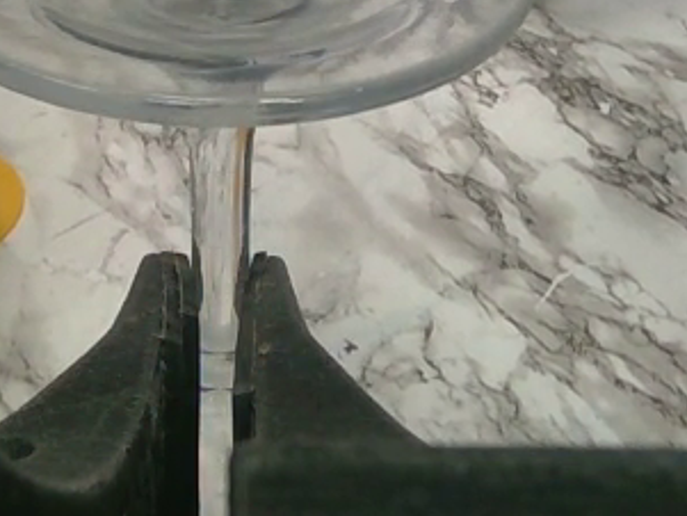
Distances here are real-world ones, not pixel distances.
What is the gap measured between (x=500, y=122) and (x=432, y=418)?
17.1cm

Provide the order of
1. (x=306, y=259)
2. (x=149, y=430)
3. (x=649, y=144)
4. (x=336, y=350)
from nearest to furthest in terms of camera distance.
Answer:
(x=149, y=430)
(x=336, y=350)
(x=306, y=259)
(x=649, y=144)

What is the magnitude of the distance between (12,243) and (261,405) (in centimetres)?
35.4

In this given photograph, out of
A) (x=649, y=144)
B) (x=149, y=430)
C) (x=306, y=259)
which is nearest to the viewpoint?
(x=149, y=430)

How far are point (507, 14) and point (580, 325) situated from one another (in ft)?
1.018

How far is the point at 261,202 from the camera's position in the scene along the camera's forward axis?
0.424 meters

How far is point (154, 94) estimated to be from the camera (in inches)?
3.07

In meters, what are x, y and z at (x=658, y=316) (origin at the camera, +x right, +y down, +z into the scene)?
(0.130, 0.023, 0.388)

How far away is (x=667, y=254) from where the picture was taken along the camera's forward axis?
1.340 feet

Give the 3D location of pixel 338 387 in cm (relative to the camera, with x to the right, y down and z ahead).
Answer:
(-0.1, 1.3, 9.0)

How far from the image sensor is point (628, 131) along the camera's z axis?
17.91 inches

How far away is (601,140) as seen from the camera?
1.481 ft

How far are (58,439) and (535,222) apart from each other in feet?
1.189

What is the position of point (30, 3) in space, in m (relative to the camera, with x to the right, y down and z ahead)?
(-0.033, -0.027, 0.089)

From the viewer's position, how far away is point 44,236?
0.409 meters

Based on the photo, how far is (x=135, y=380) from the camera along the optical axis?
0.091m

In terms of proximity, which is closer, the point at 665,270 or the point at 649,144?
the point at 665,270

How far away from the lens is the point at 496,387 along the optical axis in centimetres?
36.6

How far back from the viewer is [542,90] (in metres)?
0.473

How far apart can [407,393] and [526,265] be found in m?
0.083

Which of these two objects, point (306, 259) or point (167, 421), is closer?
point (167, 421)

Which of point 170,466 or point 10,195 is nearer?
point 170,466

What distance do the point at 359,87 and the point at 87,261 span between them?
13.46 inches
